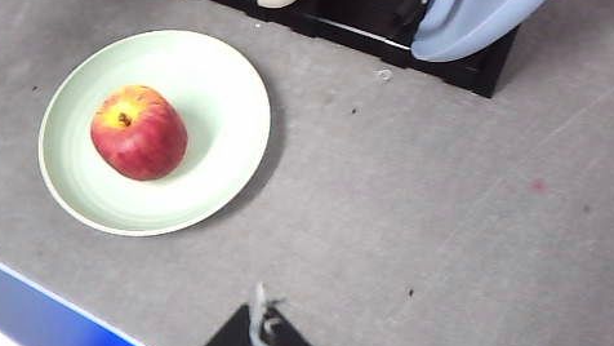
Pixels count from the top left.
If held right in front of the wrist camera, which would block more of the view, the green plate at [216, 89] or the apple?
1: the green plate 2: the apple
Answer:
1
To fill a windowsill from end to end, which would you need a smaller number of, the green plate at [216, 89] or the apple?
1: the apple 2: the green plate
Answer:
2
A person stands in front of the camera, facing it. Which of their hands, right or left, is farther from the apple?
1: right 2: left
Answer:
2
